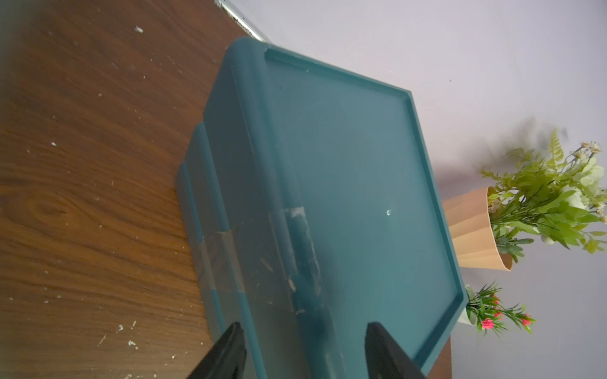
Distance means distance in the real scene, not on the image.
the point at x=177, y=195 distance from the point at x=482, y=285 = 83 centimeters
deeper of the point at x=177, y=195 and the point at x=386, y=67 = the point at x=386, y=67
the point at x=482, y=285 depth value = 65 centimeters
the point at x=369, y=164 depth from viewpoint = 15 centimeters
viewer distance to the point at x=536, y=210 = 43 centimeters
